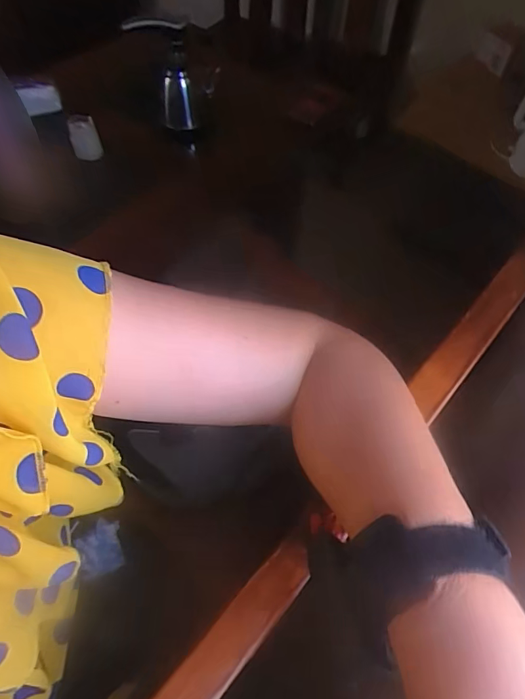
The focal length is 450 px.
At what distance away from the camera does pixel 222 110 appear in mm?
1186

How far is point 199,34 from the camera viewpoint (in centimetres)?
129.6

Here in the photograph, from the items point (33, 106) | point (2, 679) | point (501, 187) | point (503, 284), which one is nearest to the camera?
point (2, 679)

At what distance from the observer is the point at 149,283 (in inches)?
10.10

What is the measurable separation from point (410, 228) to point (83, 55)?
136.7 centimetres

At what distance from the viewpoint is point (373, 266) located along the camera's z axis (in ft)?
7.043

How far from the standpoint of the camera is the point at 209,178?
4.909ft

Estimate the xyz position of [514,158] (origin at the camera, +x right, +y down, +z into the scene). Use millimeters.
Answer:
(760, -578, 1365)

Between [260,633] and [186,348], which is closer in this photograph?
[186,348]

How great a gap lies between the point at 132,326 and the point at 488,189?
1.720 metres

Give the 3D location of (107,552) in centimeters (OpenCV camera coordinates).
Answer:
(-15.8, 20.8, 46.3)

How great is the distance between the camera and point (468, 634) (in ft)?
0.549

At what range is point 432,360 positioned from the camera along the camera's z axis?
1.107ft

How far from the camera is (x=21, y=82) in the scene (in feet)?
4.096

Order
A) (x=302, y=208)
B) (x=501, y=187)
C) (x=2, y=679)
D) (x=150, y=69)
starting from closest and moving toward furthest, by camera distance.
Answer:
(x=2, y=679) < (x=150, y=69) < (x=501, y=187) < (x=302, y=208)

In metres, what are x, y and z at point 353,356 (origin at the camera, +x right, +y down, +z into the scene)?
(0.056, 0.004, 0.278)

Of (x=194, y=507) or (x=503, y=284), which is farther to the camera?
(x=194, y=507)

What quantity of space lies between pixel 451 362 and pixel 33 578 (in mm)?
297

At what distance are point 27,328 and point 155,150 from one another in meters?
1.171

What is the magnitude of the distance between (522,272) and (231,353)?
0.277m

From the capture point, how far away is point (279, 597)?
0.294 metres

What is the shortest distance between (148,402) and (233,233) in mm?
1244

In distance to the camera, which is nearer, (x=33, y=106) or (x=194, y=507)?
(x=194, y=507)
